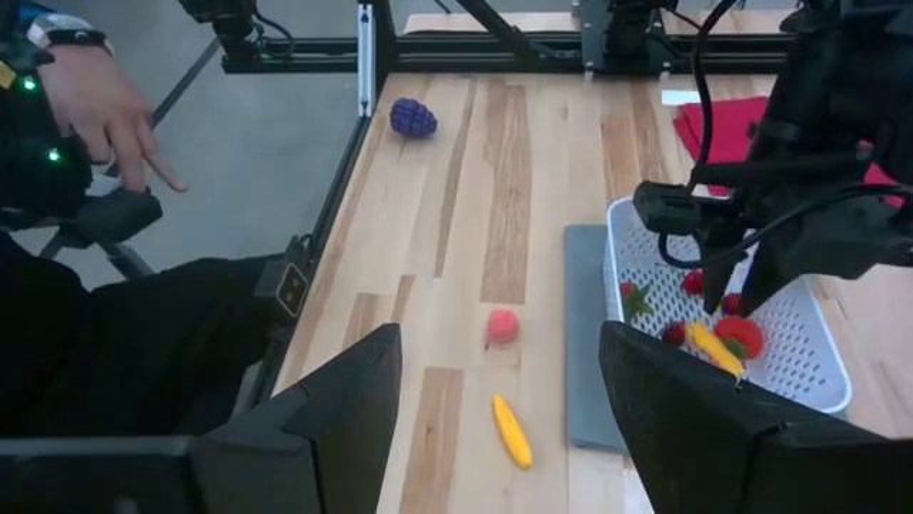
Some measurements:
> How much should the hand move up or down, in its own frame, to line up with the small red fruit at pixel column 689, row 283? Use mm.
123 mm down
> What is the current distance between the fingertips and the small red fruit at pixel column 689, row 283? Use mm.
About 400 mm
